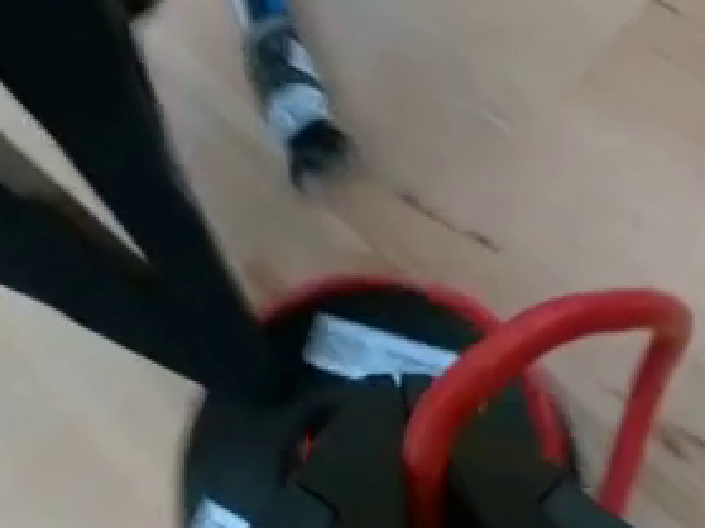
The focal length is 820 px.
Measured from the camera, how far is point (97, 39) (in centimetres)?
11.6

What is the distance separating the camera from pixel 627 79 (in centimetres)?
17.2

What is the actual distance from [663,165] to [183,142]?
114 mm

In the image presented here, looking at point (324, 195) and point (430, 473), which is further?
point (324, 195)

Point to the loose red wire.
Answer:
[418,450]

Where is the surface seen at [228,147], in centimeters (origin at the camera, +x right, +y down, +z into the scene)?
(-3.1, -2.9, 20.4)

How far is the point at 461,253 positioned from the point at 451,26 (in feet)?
0.177

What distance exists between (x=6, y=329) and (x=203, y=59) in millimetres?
89

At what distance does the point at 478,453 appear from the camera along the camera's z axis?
0.267 feet

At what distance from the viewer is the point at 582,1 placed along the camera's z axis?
179 mm

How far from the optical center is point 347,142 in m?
0.190

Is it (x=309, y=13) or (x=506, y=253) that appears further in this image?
(x=309, y=13)

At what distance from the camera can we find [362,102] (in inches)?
7.60

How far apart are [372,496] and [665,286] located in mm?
107

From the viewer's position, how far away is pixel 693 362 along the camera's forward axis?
155 mm

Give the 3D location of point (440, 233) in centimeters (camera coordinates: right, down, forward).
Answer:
(1.9, -0.7, 17.8)

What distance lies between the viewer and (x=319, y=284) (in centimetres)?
18.5

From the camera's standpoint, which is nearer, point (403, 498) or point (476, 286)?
point (403, 498)
